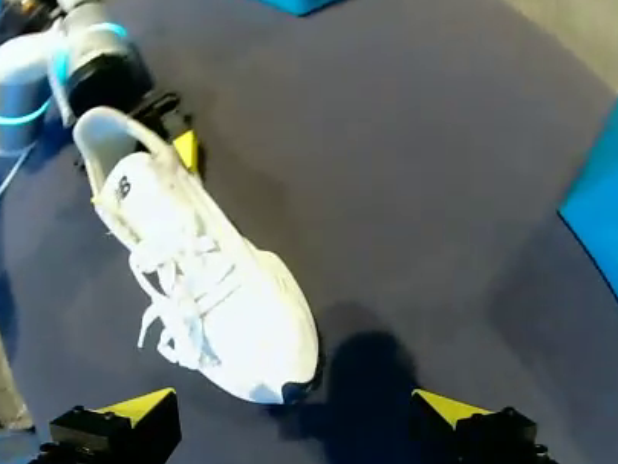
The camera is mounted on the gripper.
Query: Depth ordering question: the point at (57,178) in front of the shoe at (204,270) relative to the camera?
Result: nope
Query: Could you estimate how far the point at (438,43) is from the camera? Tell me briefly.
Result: Looks like 35.0 centimetres.
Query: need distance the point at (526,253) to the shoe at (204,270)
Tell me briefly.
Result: Looks like 28.1 centimetres.
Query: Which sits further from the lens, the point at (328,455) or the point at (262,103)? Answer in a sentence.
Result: The more distant is the point at (262,103).
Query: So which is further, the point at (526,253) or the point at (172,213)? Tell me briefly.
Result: The point at (526,253).
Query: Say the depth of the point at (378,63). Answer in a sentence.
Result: I'd estimate 34.3 centimetres.
